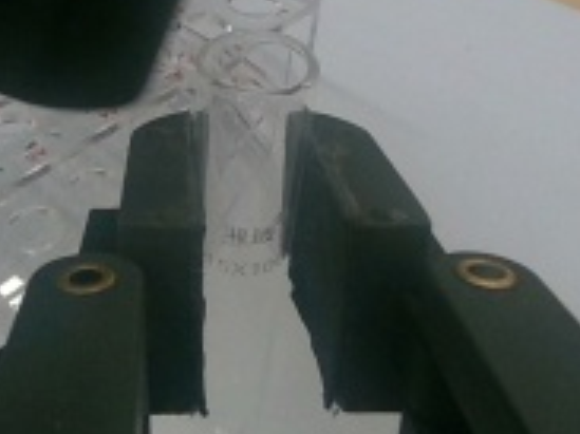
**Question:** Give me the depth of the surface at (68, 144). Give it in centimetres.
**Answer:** 17.4 cm

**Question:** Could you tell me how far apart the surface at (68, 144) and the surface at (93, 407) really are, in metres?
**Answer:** 0.130 m

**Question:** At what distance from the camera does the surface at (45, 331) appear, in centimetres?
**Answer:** 6.3 cm

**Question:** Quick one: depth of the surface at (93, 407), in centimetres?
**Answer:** 5.6 cm

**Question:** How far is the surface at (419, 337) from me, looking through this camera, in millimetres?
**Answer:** 80 mm

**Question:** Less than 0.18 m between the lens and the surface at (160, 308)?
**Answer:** yes

